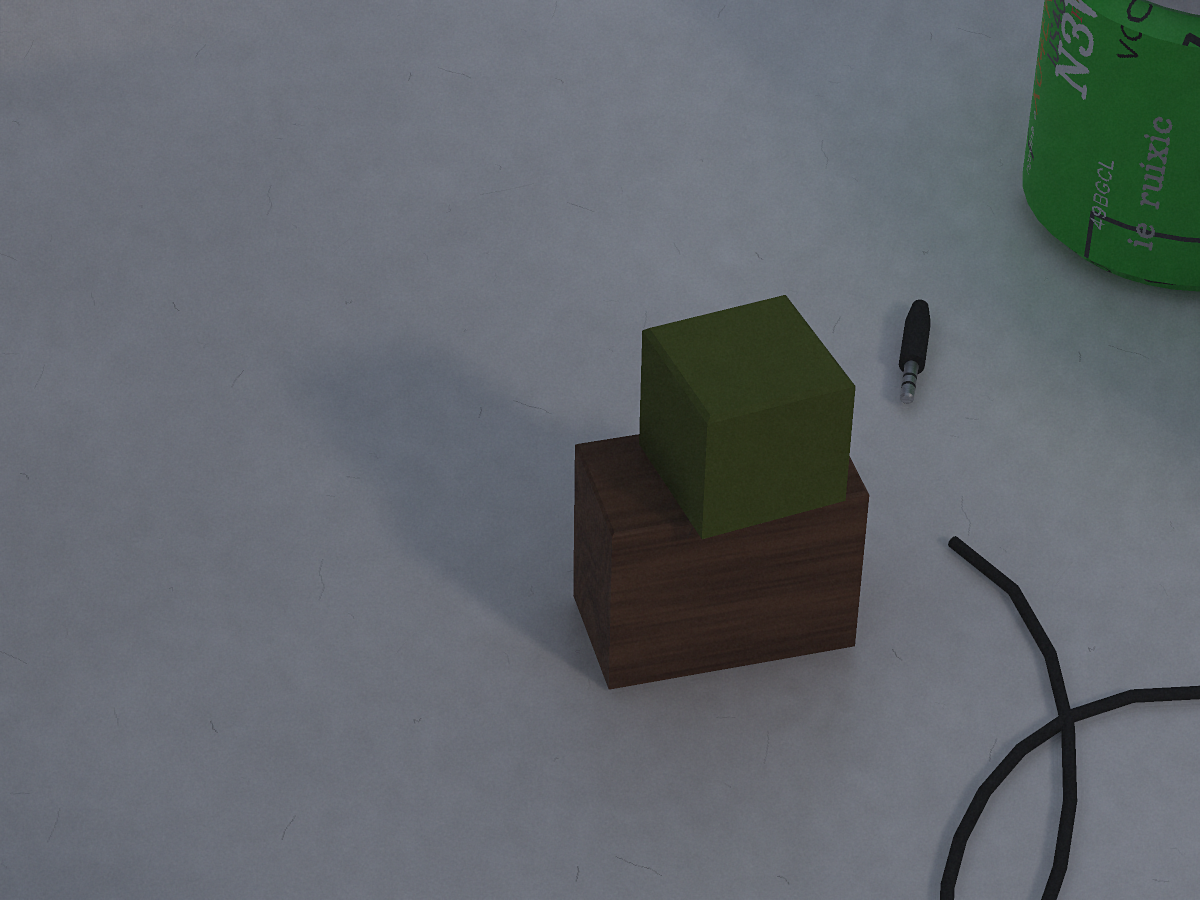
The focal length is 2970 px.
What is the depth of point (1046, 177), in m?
0.774
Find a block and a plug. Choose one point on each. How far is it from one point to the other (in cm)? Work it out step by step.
Block: pixel (745, 415), depth ≈ 60.6 cm
Plug: pixel (914, 348), depth ≈ 74.0 cm
Gap across the image ≈ 5.2 cm
Depth gap = 74.0 − 60.6 = 13.4 cm
Straight-line distance = √(gap across the image² + depth gap²) = √(5.2² + 13.4²) = 14.4 cm
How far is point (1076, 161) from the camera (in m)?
0.759
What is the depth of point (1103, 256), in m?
0.768
